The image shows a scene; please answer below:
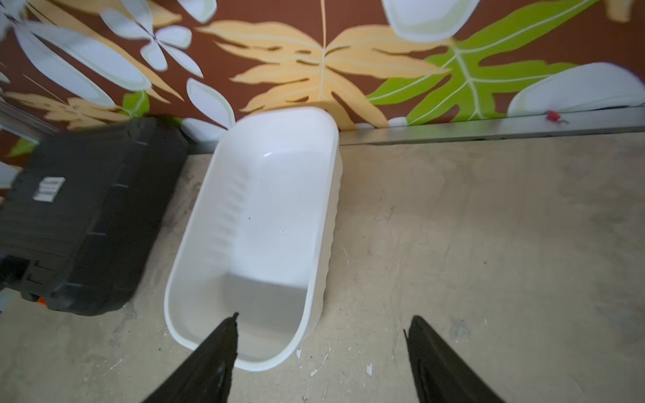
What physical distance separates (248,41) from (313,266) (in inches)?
8.95

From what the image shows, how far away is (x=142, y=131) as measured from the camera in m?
0.35

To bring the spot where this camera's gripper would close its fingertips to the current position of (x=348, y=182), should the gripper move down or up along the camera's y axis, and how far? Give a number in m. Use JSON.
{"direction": "up", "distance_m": 0.072}

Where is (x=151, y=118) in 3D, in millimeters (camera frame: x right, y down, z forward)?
(-273, -123, 364)

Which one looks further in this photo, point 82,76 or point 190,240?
point 82,76

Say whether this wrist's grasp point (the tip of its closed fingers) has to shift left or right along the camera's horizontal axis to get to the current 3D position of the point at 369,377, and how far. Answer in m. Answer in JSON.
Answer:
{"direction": "right", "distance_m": 0.043}

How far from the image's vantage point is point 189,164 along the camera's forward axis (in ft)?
1.33

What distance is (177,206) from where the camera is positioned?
1.232ft

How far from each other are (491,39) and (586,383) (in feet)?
0.85

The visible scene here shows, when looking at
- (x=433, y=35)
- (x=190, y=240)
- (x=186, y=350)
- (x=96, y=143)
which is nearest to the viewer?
(x=433, y=35)

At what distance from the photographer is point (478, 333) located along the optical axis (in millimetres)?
191

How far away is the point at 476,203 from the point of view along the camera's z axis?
9.00 inches

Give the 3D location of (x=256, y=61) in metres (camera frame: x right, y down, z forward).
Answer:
(-0.075, -0.151, 0.263)

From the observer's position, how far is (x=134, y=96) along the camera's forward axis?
0.36 m

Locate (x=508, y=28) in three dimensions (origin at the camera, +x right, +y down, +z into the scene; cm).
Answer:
(15.7, -13.5, 19.0)

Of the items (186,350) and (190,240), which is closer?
(190,240)

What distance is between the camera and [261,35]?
23.3 cm

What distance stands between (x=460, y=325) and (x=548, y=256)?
0.09m

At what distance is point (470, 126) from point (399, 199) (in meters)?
0.12

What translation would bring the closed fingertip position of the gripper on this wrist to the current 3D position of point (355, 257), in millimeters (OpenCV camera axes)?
(37, 7, 154)

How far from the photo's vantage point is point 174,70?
0.979 ft

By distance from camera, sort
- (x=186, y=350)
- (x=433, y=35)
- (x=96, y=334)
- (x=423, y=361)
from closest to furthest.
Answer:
(x=423, y=361), (x=433, y=35), (x=186, y=350), (x=96, y=334)

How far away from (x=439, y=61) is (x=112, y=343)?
525mm

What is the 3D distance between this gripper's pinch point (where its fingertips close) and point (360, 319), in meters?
0.15

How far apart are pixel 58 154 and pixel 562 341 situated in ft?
2.42

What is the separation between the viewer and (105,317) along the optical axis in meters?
0.34

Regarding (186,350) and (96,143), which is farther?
(96,143)
